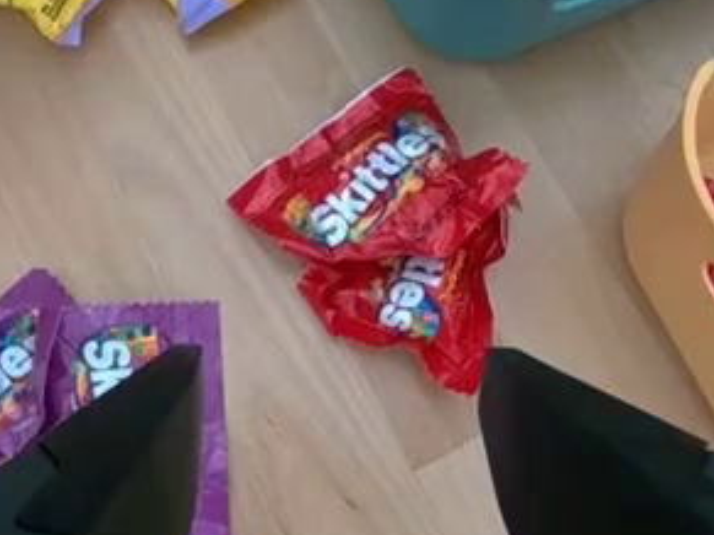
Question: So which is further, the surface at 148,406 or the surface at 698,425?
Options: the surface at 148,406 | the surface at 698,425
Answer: the surface at 698,425

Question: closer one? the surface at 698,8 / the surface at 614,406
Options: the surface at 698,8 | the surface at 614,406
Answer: the surface at 614,406

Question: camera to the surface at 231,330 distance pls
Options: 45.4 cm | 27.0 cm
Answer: 27.0 cm

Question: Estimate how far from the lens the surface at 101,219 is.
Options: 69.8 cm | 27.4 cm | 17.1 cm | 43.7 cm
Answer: 27.4 cm

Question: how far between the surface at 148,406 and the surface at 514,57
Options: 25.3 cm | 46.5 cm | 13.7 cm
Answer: 25.3 cm

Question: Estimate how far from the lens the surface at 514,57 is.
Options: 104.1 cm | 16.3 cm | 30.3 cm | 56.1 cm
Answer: 30.3 cm

